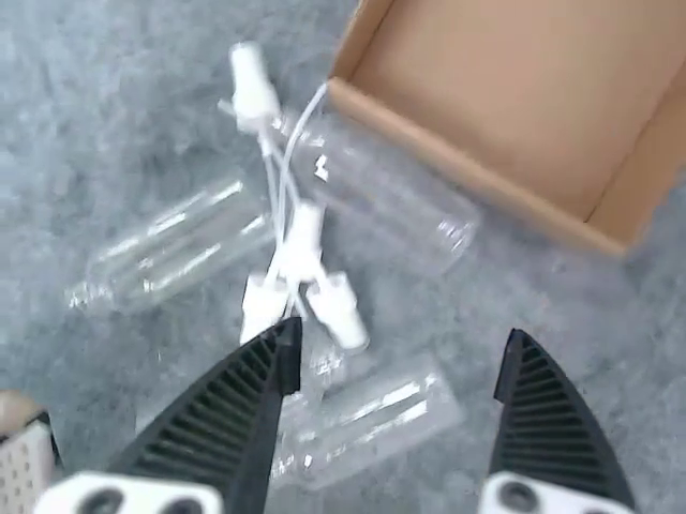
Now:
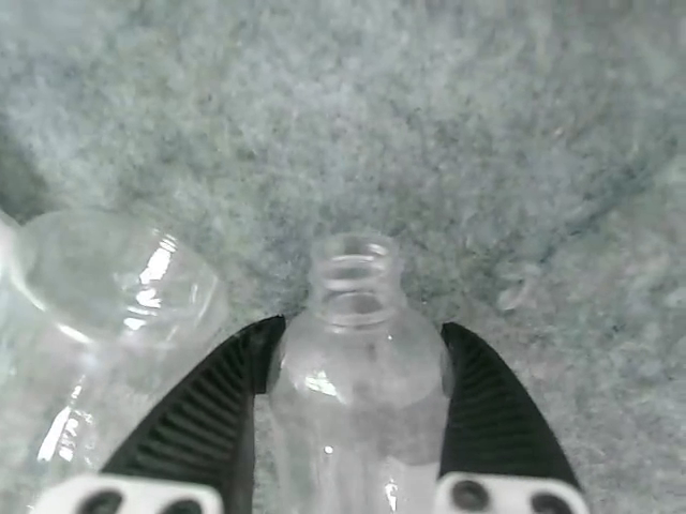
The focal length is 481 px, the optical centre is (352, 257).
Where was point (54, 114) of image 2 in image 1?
[392, 304]
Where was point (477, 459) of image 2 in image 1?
on the gripper
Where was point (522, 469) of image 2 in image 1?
on the gripper
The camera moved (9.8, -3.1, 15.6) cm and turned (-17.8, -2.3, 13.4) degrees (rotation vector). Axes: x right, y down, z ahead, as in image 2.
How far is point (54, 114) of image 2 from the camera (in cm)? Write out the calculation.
Match in image 1: (392, 304)
Lens distortion: small
With the camera's turn undone = (392, 304) rotated by (17.8, 2.3, -13.4) degrees = (405, 141)
Parallax in x = 405 - 54 = 351 px
Pixels from centre = 405 - 352 = 53 px
Depth = (focal length * move right - pixels from centre * move ahead) / parallax = (481 * 9.8 - 53 * 15.6) / 351 = (4713.8 - 826.8) / 351 = 3887 / 351 = 11.1 cm
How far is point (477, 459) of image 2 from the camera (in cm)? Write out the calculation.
Match in image 1: it moves with the camera, so can't triangulate
Estimated depth ~ 8.6 cm
